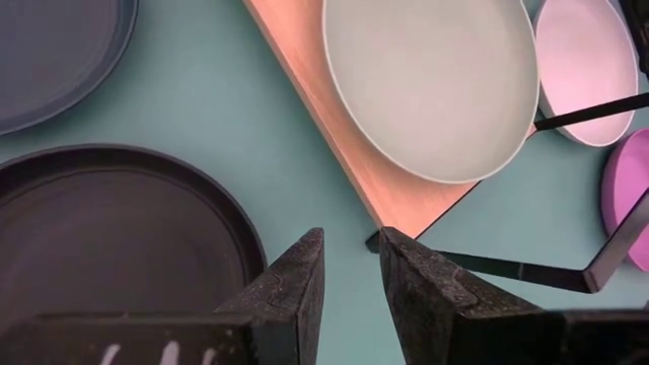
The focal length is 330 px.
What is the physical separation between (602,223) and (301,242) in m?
0.489

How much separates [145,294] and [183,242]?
40 mm

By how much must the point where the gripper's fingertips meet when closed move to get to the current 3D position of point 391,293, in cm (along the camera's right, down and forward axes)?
(0.8, 1.1, -1.8)

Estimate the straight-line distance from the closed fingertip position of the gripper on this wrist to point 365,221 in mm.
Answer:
178

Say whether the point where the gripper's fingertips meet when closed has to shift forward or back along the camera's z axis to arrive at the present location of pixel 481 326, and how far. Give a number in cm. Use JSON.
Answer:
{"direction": "back", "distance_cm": 5.9}

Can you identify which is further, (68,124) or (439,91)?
(439,91)

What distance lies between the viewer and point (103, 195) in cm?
20.9

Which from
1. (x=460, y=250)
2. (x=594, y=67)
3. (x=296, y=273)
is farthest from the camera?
(x=594, y=67)

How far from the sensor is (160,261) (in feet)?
0.723

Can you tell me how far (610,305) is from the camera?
0.423 metres

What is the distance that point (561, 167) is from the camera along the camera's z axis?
393mm

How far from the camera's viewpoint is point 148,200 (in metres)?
0.218

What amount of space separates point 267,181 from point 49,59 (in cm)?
15.3

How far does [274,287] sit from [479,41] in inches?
12.03

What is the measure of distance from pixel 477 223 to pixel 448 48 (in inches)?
6.86

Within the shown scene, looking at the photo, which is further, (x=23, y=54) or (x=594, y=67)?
(x=594, y=67)

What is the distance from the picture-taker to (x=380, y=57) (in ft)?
0.847

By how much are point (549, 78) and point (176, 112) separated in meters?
0.405

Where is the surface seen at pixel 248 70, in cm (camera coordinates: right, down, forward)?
(-6.0, -8.8, 25.2)

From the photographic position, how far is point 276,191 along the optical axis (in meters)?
0.257

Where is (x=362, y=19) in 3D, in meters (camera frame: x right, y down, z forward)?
(0.027, -0.128, 0.253)

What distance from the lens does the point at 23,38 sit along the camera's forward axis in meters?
0.192

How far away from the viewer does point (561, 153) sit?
39.4cm

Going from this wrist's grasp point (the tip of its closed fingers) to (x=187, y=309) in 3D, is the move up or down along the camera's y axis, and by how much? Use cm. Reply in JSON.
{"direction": "down", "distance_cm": 6.7}

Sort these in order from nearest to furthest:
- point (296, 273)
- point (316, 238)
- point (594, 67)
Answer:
1. point (296, 273)
2. point (316, 238)
3. point (594, 67)

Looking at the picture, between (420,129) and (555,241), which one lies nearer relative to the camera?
(420,129)

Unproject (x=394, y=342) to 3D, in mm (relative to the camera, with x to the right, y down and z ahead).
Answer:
(61, 141, 293)
